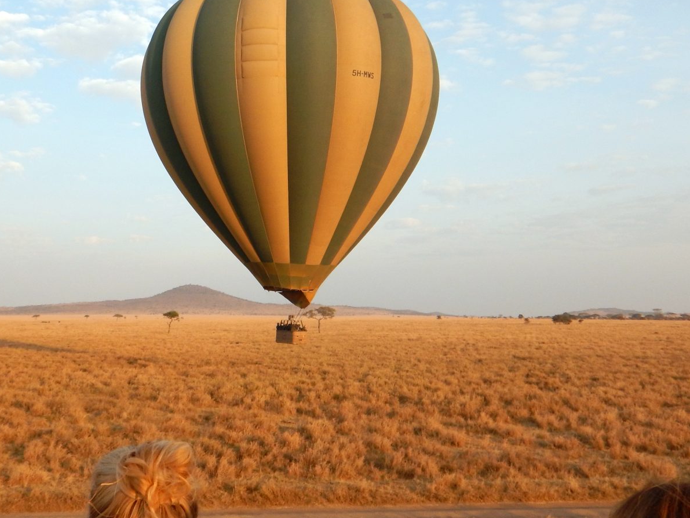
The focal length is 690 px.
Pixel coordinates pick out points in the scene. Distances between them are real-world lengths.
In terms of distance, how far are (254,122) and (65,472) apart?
8599 millimetres

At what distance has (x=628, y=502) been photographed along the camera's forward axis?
6.77 ft

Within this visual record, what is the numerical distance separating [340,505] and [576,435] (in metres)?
7.37

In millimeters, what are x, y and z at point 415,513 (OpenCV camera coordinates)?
(989, 3617, 10266)

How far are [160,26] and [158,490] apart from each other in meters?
18.0

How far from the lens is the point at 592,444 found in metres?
15.1

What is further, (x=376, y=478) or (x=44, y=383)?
(x=44, y=383)

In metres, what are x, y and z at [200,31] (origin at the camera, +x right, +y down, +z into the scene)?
(-3.58, -5.62, 16.64)

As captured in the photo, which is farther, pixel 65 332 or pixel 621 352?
pixel 65 332

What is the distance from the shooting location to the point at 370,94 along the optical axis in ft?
54.6

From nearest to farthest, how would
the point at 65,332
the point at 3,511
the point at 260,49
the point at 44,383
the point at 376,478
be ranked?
the point at 3,511, the point at 376,478, the point at 260,49, the point at 44,383, the point at 65,332

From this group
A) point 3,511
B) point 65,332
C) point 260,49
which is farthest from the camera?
point 65,332

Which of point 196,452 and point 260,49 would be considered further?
point 260,49

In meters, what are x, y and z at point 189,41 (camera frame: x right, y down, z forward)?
(-3.89, -5.42, 16.77)

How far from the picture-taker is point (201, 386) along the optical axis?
69.9ft

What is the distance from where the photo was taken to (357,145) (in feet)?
55.2

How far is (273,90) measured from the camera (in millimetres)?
16179

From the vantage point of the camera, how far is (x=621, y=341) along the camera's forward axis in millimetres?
47918

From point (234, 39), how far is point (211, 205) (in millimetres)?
4259

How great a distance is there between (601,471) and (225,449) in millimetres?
6808

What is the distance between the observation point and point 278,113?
16.3 meters

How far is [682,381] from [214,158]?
1790 cm

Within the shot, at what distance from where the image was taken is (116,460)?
2219 millimetres
